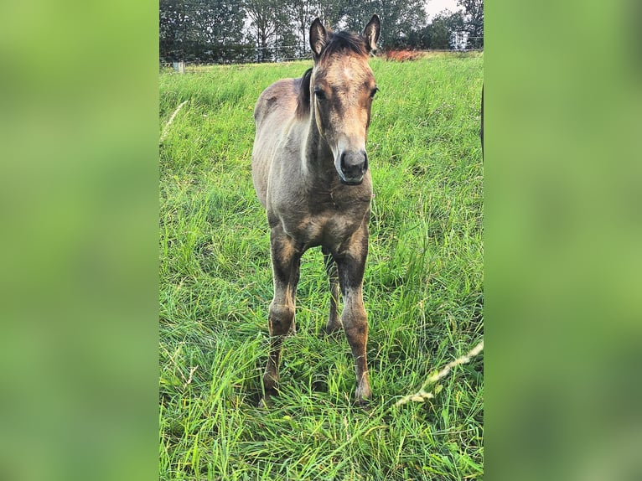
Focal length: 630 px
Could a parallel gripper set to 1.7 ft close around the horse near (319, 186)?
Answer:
Yes.
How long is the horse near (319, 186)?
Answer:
Approximately 4.1 ft.
